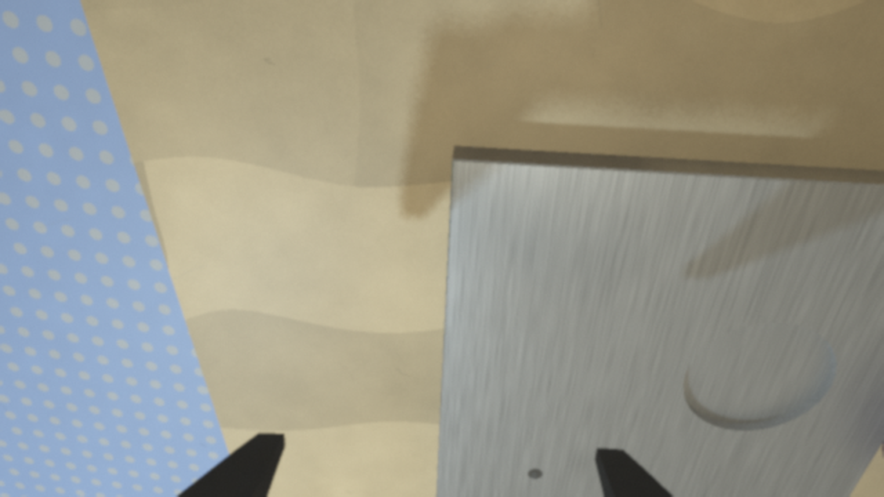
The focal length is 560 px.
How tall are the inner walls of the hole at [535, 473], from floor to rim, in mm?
3
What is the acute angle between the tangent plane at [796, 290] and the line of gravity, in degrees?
90
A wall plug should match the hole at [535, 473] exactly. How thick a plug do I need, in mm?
6
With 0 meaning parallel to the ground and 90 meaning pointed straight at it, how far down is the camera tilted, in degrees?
60
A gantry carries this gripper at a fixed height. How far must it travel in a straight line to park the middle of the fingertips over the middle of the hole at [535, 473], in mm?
73
